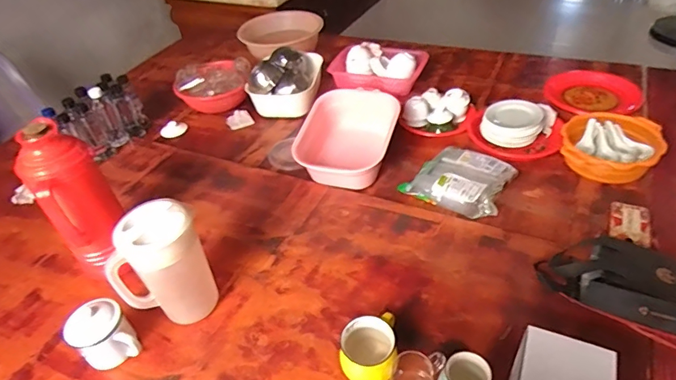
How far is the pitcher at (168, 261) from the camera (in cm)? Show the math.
Opposite edges: (174, 199), (174, 322)
True size: about 23.0 cm
Size in the image = 322 - 199 = 123 px
Focal length: about 450 px
Distance from the camera = focal length * true size / size in the image = 450 * 23.0 / 123 = 84.1 cm
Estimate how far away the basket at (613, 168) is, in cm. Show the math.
Opposite edges: (561, 134), (668, 148)
True size: about 26.8 cm
Size in the image = sqrt((668 - 561)^2 + (148 - 134)^2) = 108 px
Distance from the camera = focal length * true size / size in the image = 450 * 26.8 / 108 = 111.7 cm
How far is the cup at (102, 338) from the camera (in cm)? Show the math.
Opposite edges: (81, 305), (118, 366)
True size: about 13.0 cm
Size in the image = sqrt((118 - 81)^2 + (366 - 305)^2) = 71 px
Distance from the camera = focal length * true size / size in the image = 450 * 13.0 / 71 = 82.4 cm
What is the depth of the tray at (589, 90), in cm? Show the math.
Opposite edges: (542, 92), (642, 92)
True size: about 30.6 cm
Size in the image = 642 - 542 = 100 px
Distance from the camera = focal length * true size / size in the image = 450 * 30.6 / 100 = 137.7 cm
